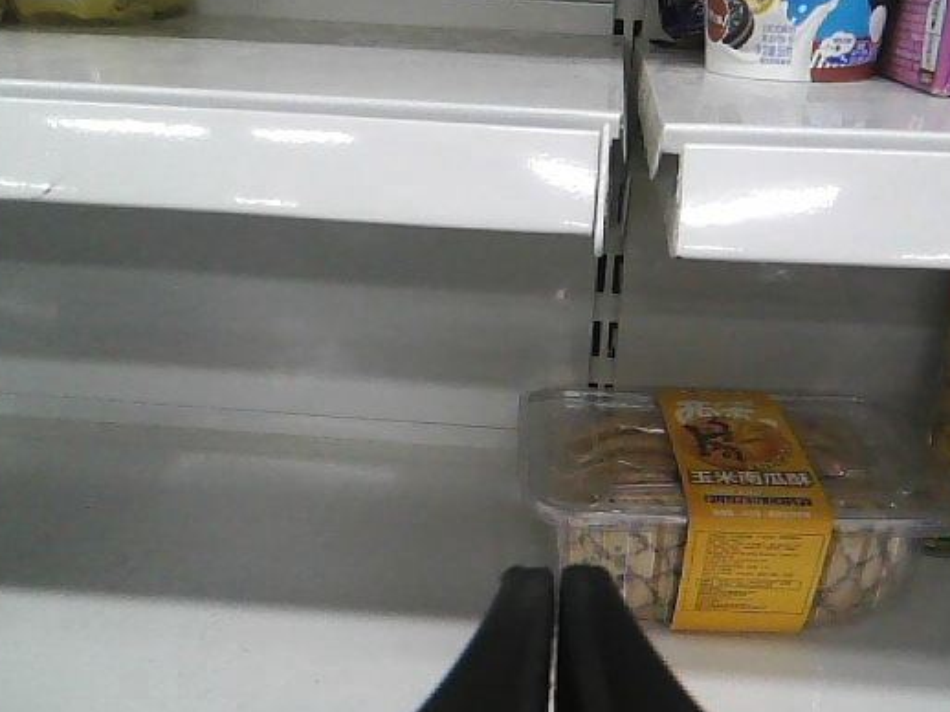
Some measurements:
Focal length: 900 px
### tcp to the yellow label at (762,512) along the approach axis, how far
Looks like 30cm.

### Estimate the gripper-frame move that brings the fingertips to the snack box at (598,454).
The hand-frame displacement from the fingertips to the snack box at (598,454) is 3cm to the right, 14cm down and 37cm forward.

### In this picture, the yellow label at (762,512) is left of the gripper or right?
I'd say right.

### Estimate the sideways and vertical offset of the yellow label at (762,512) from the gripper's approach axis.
Move the gripper 11cm to the right and 14cm down.

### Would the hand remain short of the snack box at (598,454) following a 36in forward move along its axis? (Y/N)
N

